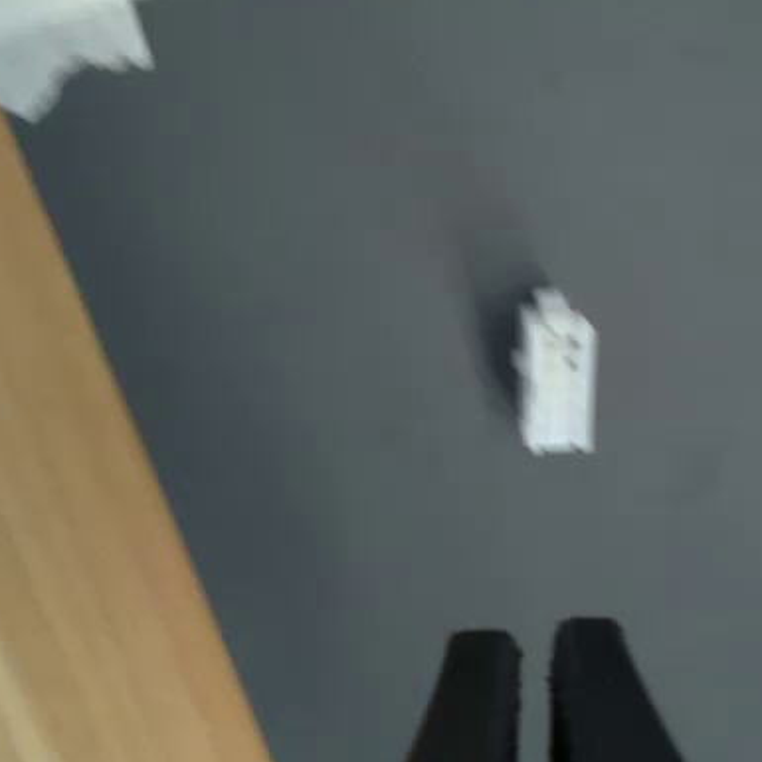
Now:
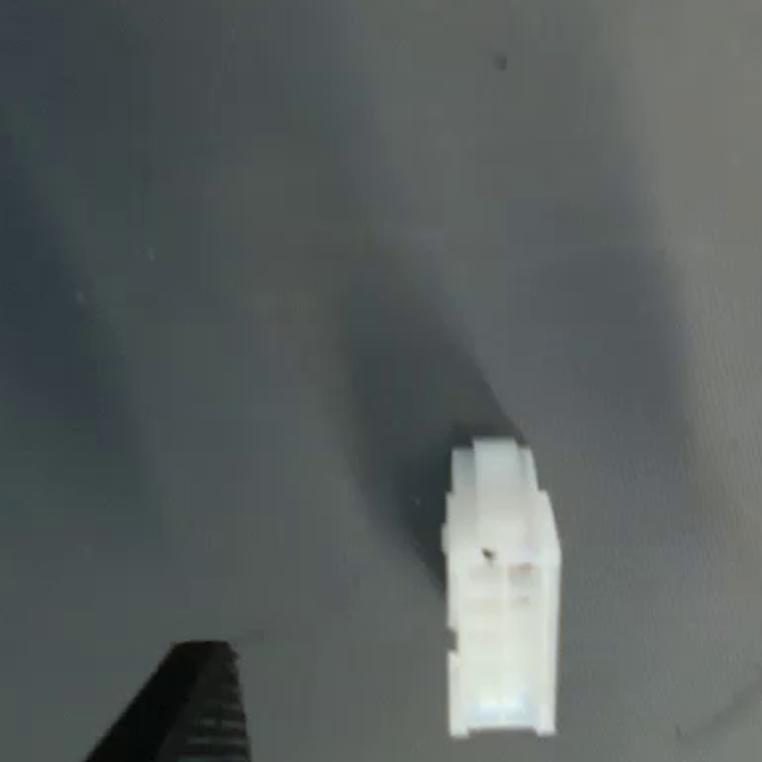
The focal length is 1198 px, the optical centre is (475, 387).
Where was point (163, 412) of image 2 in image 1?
[347, 281]
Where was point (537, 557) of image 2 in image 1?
[581, 337]
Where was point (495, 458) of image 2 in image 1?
[548, 296]
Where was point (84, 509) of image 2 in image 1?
[296, 347]
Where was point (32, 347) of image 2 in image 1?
[274, 240]
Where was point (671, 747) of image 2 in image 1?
[660, 510]
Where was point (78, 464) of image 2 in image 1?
[295, 316]
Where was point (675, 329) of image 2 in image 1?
[649, 220]
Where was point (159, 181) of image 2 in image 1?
[354, 136]
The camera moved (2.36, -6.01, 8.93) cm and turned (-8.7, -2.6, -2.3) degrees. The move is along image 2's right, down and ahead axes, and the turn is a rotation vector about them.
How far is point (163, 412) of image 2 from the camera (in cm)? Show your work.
Match in image 1: (347, 281)
Lens distortion: small
Without the rotation = (347, 281) rotated by (8.7, 2.6, 2.3) degrees = (407, 90)
Disparity in y = 90 - 412 = -322 px
Pixels from centre = 90 - 387 = -297 px
Depth = (focal length * move down - pixels from centre * move ahead) / disparity = (1198 * (-6.01) - (-297) * 8.93) / (-322) = (-7199.98 - (-2652.21)) / (-322) = -4547.77 / (-322) = 14.1 cm
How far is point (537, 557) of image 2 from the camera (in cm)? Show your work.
Match in image 1: (581, 337)
Lens distortion: small
Without the rotation = (581, 337) rotated by (8.7, 2.6, 2.3) degrees = (644, 157)
Disparity in y = 157 - 557 = -400 px
Pixels from centre = 157 - 387 = -230 px
Depth = (focal length * move down - pixels from centre * move ahead) / disparity = (1198 * (-6.01) - (-230) * 8.93) / (-400) = (-7199.98 - (-2053.9)) / (-400) = -5146.08 / (-400) = 12.9 cm
